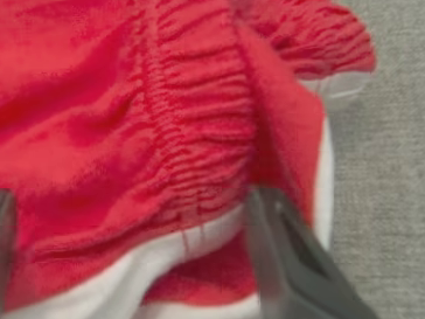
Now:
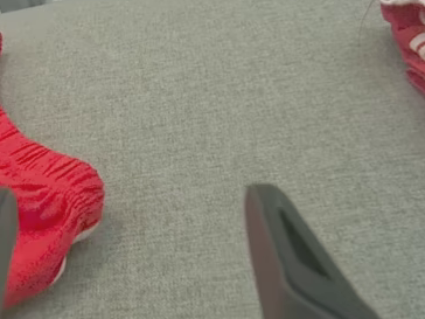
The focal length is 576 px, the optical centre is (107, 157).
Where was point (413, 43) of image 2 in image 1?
out of view
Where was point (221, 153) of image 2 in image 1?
out of view
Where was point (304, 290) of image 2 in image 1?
on the gripper
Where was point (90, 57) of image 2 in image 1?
out of view
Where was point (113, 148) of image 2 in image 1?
out of view
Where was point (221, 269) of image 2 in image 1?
out of view
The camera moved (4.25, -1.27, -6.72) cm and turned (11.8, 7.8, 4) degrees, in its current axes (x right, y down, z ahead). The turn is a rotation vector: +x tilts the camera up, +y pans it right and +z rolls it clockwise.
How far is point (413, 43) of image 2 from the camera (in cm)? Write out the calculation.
In image 1: out of view, so can't triangulate
Depth ≈ 24.0 cm
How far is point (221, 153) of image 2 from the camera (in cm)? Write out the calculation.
In image 1: out of view, so can't triangulate
Depth ≈ 23.4 cm
